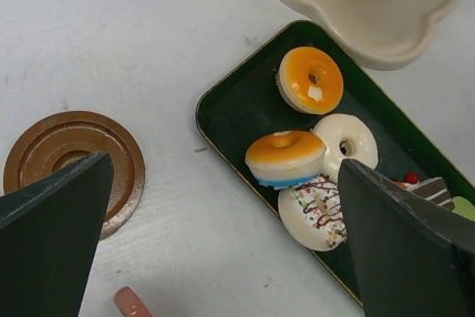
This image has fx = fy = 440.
Prompt: What's the horizontal offset of the orange donut located at column 310, row 80 from the tool tip in this view? Roughly is fine. Say it as you would aloud.
Response: right seven centimetres

Prompt: whats the distance gripper tips -> the sprinkled donut located at column 310, row 207
Roughly is fine. Say it as you would aloud.
Response: twenty-two centimetres

Prompt: Looking at this frame, how far are the fingertips from the cream donut located at column 282, row 160? Roughly is fine. Say it as you would aloud.
Response: twenty-one centimetres

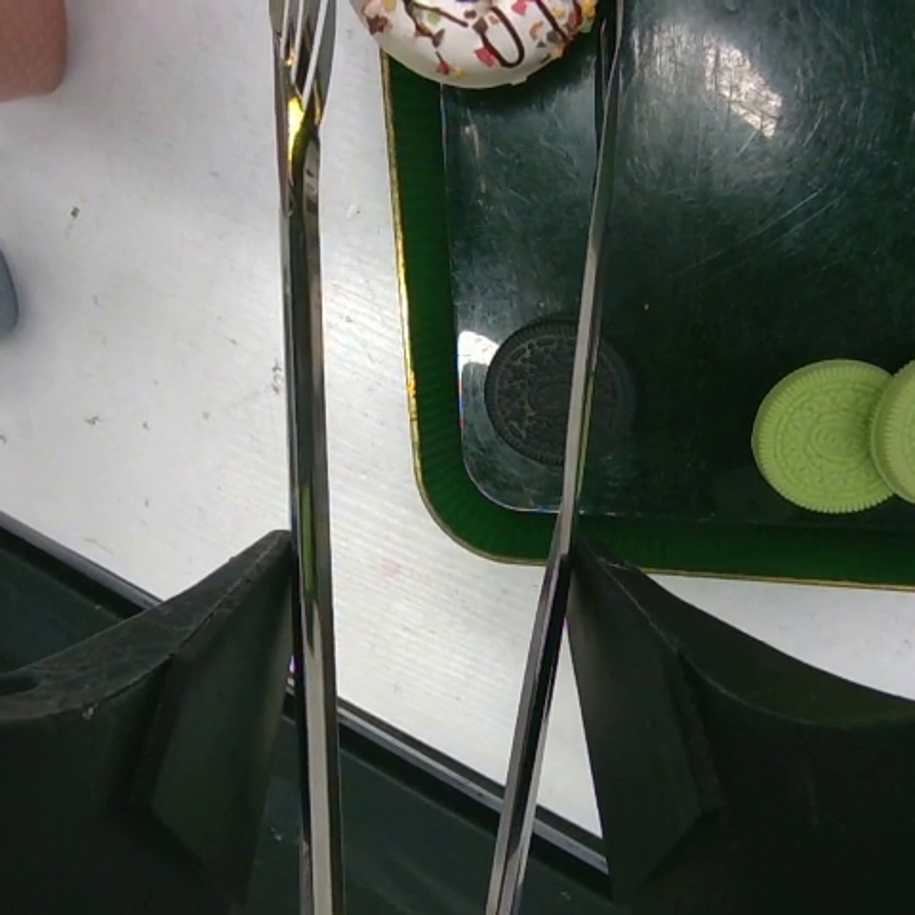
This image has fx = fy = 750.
Prompt: What's the horizontal offset of the dark green tray located at column 856, row 204 from the tool tip in this view? Roughly is fine. Say it as you would aloud.
Response: right eleven centimetres

Prompt: whats the distance gripper tips -> the white sprinkled donut located at column 462, row 42
Roughly is fine. Say it as you would aloud.
Response: twelve centimetres

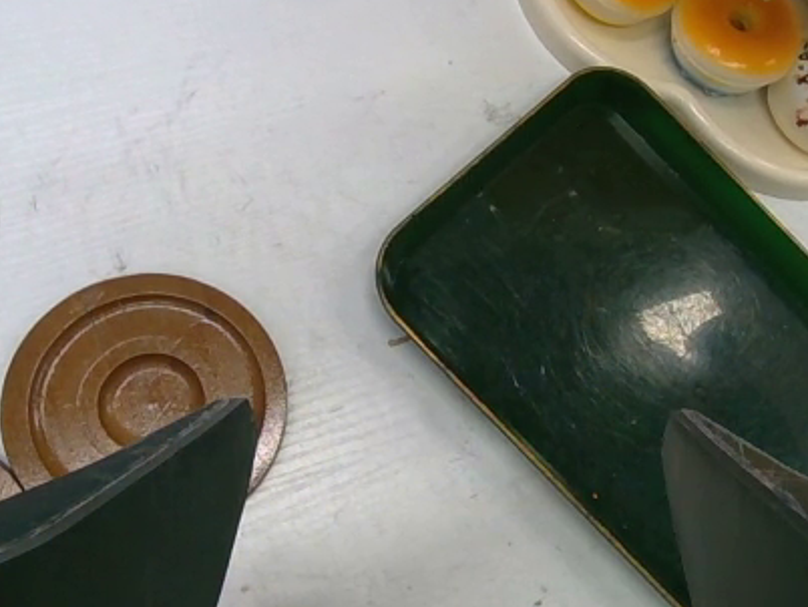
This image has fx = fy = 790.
Prompt: What's the horizontal offset of the dark green tray located at column 595, row 282 from the tool tip in this view? Roughly is fine. Say it as you would aloud.
Response: right six centimetres

